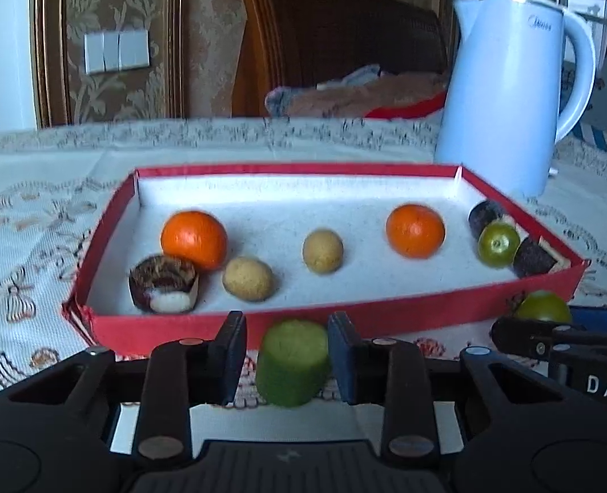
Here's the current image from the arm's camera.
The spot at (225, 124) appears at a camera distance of 61.4 centimeters.
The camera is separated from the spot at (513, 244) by 28.7 centimeters.
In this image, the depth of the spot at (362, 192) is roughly 39.0 centimeters.
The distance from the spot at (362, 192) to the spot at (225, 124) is 31.1 centimeters.
